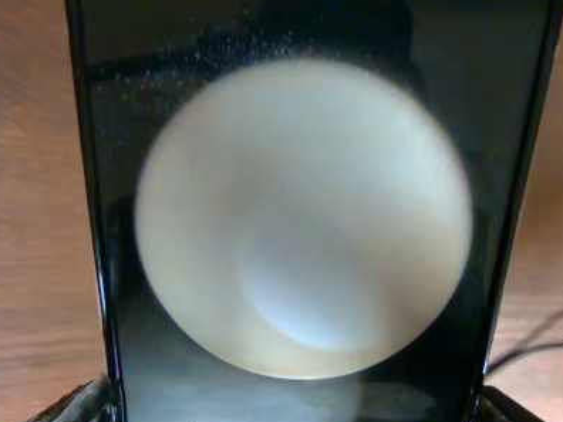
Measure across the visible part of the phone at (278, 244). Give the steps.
Real span ≈ 7.5 cm
Edge pixels: (94, 244), (511, 244)
Apparent span = 511 - 94 = 417 px
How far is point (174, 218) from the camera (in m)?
0.078
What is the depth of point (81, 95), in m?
0.073
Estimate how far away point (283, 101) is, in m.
0.072
